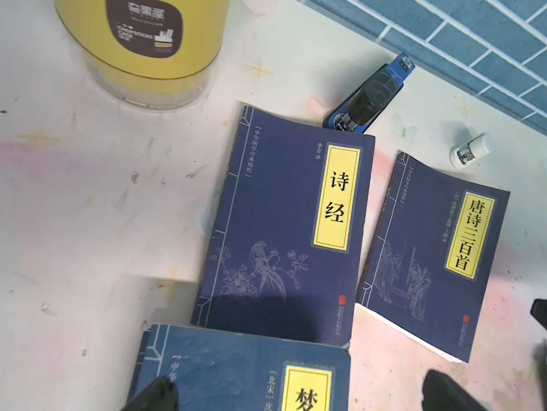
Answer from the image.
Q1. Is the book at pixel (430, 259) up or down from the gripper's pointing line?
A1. Down

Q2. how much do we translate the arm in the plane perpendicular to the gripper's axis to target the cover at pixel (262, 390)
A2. Left 23 mm, down 81 mm

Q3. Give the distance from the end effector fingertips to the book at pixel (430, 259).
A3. 254 mm

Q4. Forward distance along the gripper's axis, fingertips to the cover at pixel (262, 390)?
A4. 49 mm

